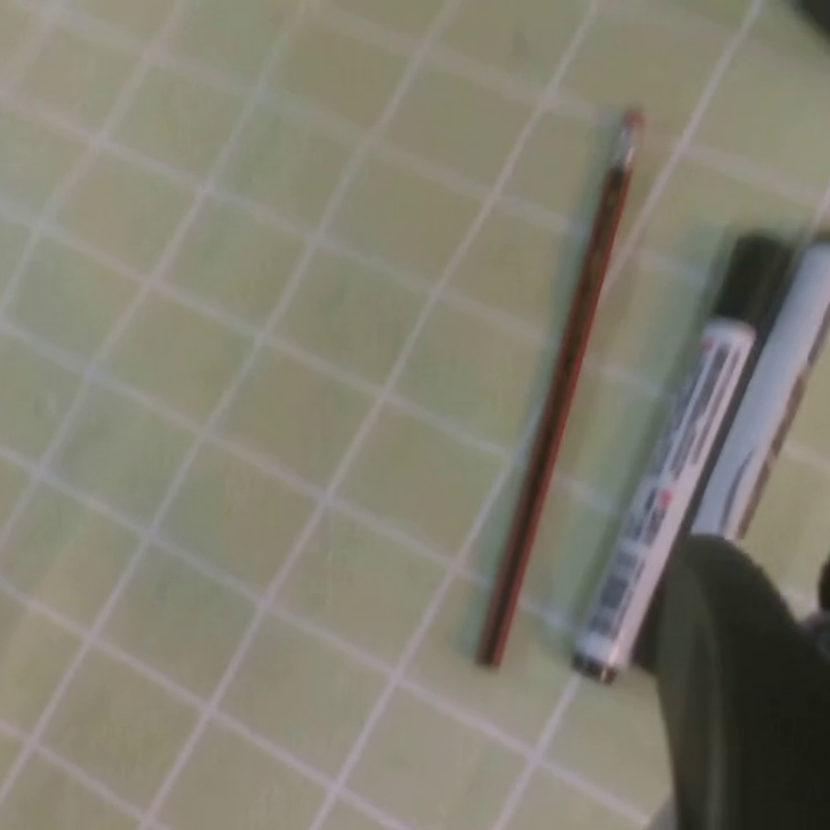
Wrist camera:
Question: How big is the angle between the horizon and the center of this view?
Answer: approximately 74 deg

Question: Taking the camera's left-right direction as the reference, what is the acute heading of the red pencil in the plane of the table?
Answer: approximately 74 deg

